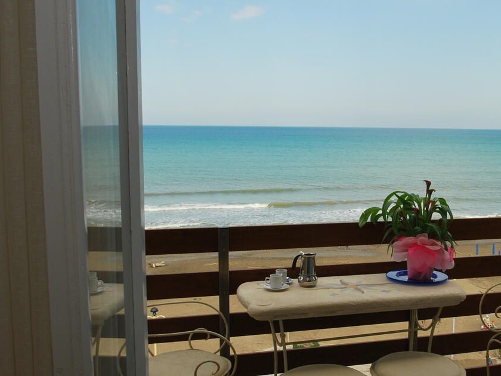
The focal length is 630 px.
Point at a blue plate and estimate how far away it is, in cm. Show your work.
Location: (413, 282)
Edges: (385, 274), (447, 279)
Size in the image = √((447 − 385)² + (279 − 274)²) = 62 px
Physical size ≈ 30.9 cm
Distance = focal length × physical size ÷ size in the image = 630 × 30.9 ÷ 62 = 314.0 cm
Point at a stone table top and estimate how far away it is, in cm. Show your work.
Location: (345, 296)
Edges: (240, 302), (464, 292)
Size in the image = √((464 − 240)² + (302 − 292)²) = 224 px
Physical size ≈ 101.2 cm
Distance = focal length × physical size ÷ size in the image = 630 × 101.2 ÷ 224 = 284.6 cm
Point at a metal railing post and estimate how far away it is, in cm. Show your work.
Location: (224, 282)
Edges: (222, 227), (228, 357)
Size in the image = √((228 − 222)² + (357 − 227)²) = 130 px
Physical size ≈ 64.1 cm
Distance = focal length × physical size ÷ size in the image = 630 × 64.1 ÷ 130 = 310.6 cm
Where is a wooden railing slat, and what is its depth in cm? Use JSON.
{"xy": [320, 236], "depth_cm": 331.0}
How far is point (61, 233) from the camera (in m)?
1.55
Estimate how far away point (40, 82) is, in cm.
151.1
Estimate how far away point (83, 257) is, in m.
1.57
